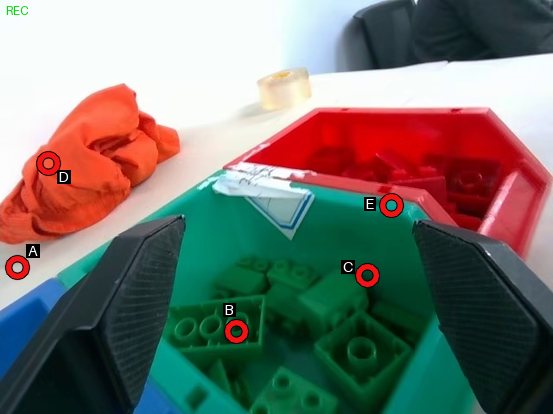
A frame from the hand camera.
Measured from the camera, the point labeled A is 38 cm away.
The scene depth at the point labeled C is 19 cm.
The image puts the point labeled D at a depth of 37 cm.
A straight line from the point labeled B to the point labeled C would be 8 cm long.
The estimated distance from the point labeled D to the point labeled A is 12 cm.
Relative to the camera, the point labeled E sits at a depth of 17 cm.
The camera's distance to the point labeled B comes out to 18 cm.
